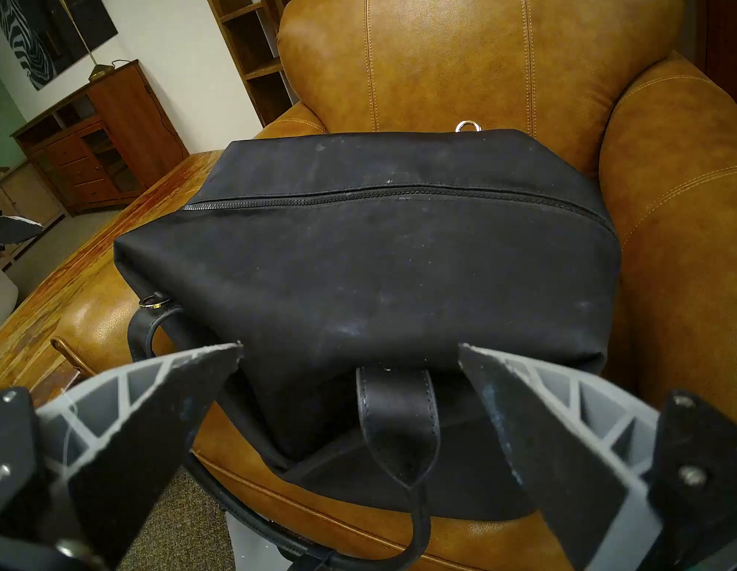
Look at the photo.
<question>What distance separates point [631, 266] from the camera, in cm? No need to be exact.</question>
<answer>Roughly 39 cm</answer>
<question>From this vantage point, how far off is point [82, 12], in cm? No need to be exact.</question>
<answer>Roughly 174 cm</answer>
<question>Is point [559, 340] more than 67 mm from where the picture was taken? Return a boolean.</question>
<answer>True</answer>
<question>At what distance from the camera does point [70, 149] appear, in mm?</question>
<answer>Roughly 2263 mm</answer>
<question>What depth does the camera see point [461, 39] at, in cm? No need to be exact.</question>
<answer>Roughly 55 cm</answer>
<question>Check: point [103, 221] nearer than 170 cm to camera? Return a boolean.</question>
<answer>False</answer>
